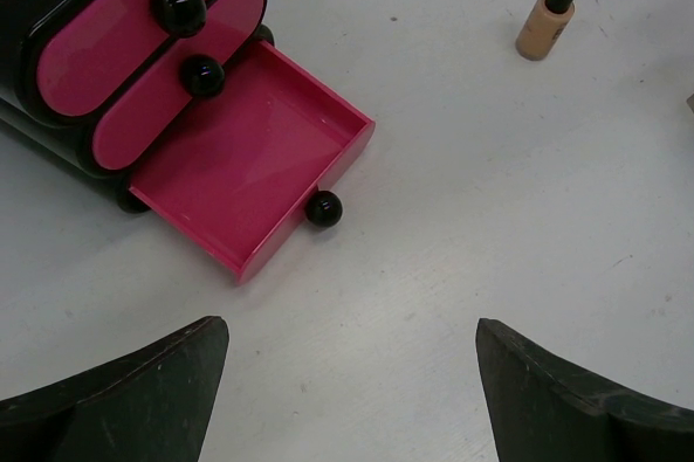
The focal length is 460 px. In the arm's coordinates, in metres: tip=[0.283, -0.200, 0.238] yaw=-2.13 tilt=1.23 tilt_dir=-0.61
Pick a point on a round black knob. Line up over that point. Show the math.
Round black knob: at (180, 12)
Where the gripper would land: (326, 394)
Error right in the picture ≈ -0.093 m
Error up in the picture ≈ 0.192 m
Picture right, in the arm's axes = (cos(yaw), sin(yaw)) = (cos(-2.13), sin(-2.13)) = (-0.531, -0.848)
Picture up, in the arm's axes = (-sin(yaw), cos(yaw)) = (0.848, -0.531)
Move = error right · picture right + error up · picture up = -0.093 · (-0.531, -0.848) + 0.192 · (0.848, -0.531) = (0.212, -0.023) m
Goal = tip + move = (0.283, -0.200) + (0.212, -0.023) = (0.495, -0.223) m
Distance to move = √(0.212² + (-0.023)²) = 0.213 m
Lined up to begin with (within 0.02 m)? 0.213 ≥ 0.02, so no
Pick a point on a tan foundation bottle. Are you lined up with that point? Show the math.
Tan foundation bottle: at (552, 12)
Where the gripper would land: (326, 394)
Error right in the picture ≈ 0.198 m
Error up in the picture ≈ 0.340 m
Picture right, in the arm's axes = (cos(yaw), sin(yaw)) = (cos(-2.13), sin(-2.13)) = (-0.531, -0.848)
Picture up, in the arm's axes = (-sin(yaw), cos(yaw)) = (0.848, -0.531)
Move = error right · picture right + error up · picture up = 0.198 · (-0.531, -0.848) + 0.340 · (0.848, -0.531) = (0.183, -0.348) m
Goal = tip + move = (0.283, -0.200) + (0.183, -0.348) = (0.466, -0.548) m
Distance to move = √(0.183² + (-0.348)²) = 0.393 m
Lined up (within 0.02 m)? 0.393 ≥ 0.02, so no
